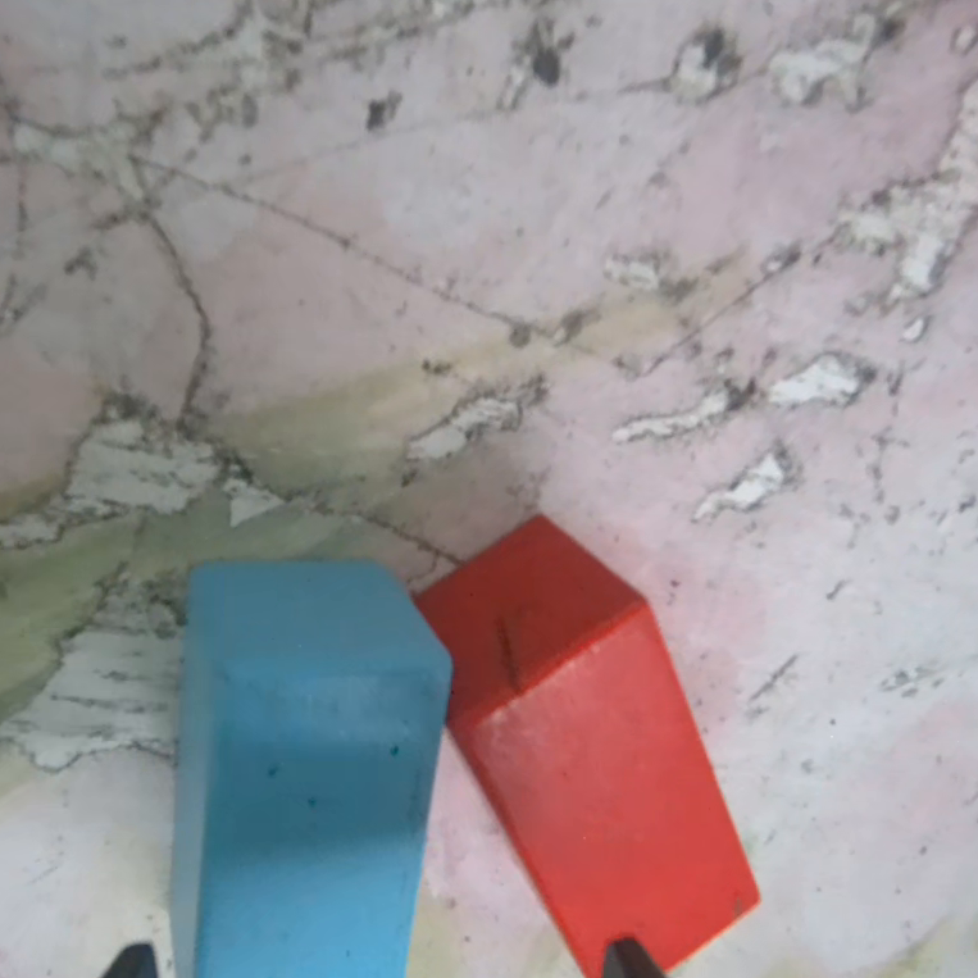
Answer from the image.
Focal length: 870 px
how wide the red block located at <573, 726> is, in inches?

1.1 inches

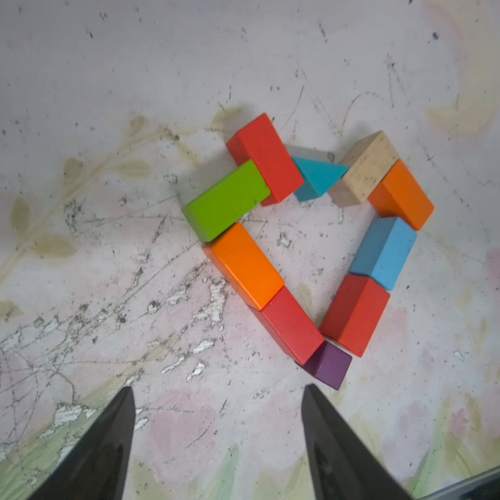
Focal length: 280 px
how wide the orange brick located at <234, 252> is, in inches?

1.3 inches

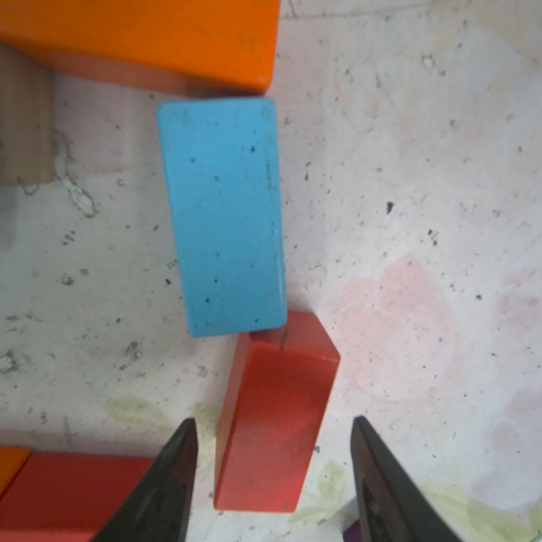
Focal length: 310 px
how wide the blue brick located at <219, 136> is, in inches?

1.1 inches

